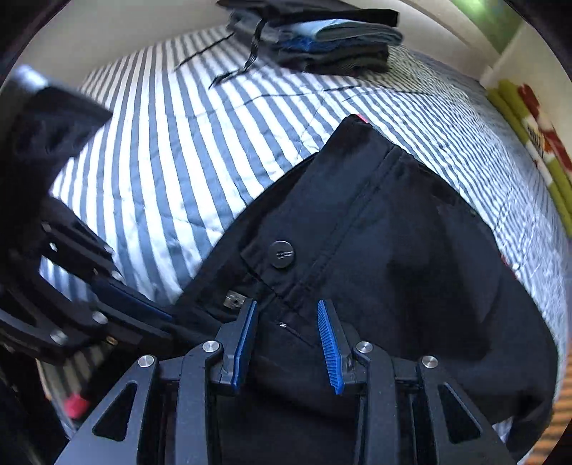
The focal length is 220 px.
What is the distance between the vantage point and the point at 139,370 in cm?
5.3

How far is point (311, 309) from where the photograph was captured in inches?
5.16

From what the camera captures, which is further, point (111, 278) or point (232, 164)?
point (232, 164)

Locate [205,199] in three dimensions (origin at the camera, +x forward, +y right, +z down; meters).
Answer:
(0.158, -0.062, -0.038)

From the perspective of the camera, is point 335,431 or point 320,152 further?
point 320,152

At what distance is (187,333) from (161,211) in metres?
0.093

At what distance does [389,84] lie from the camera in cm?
28.9

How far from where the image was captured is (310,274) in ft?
0.449

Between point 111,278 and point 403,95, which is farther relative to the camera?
point 403,95

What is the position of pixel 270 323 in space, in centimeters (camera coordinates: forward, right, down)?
(12.8, -1.0, 4.4)

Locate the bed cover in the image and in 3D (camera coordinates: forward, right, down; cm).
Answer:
(196, 161), at (17.0, -7.8, -7.6)

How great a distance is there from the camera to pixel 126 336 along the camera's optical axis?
76mm

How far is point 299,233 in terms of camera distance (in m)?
0.146

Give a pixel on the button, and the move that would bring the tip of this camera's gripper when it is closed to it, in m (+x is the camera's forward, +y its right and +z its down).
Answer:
(282, 254), offset (0.010, -0.004, -0.033)

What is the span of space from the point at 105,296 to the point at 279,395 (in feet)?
0.353

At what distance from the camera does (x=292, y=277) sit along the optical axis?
13.6 cm

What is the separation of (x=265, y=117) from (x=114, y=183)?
0.163 m

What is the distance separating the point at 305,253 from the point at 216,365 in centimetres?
9.1

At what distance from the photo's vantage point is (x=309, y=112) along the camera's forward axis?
21.7 centimetres
